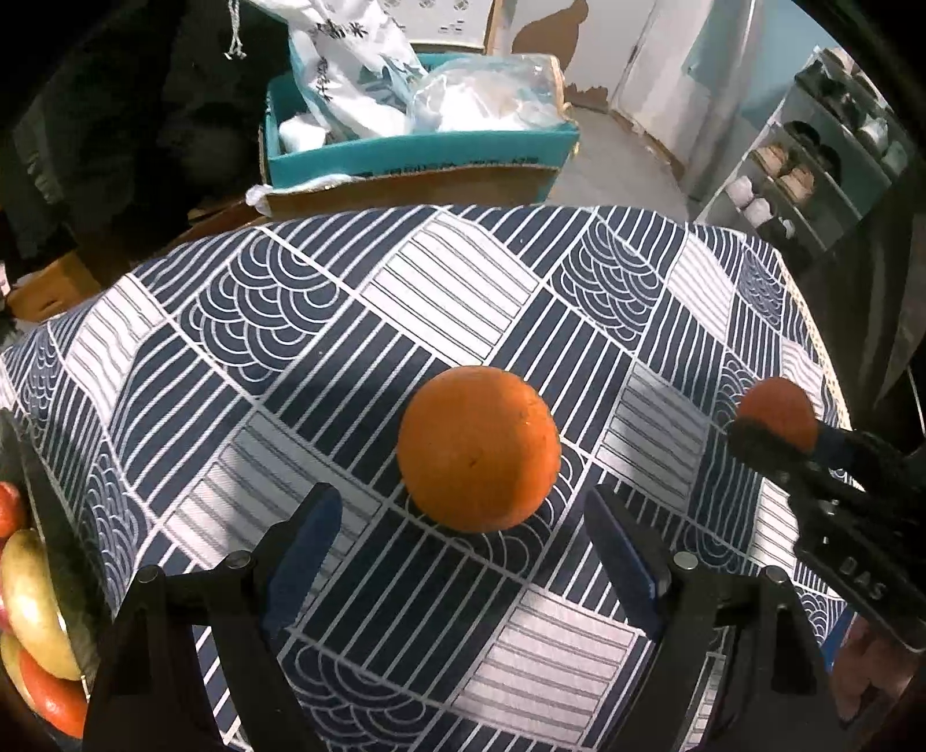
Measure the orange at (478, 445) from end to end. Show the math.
Actual size ≈ 5.8 cm
Opposite edges: (478, 366), (478, 531)
Size in the image = 531 − 366 = 165 px
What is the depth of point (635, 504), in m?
0.17
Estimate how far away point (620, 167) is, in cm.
100.5
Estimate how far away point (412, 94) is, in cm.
29.0
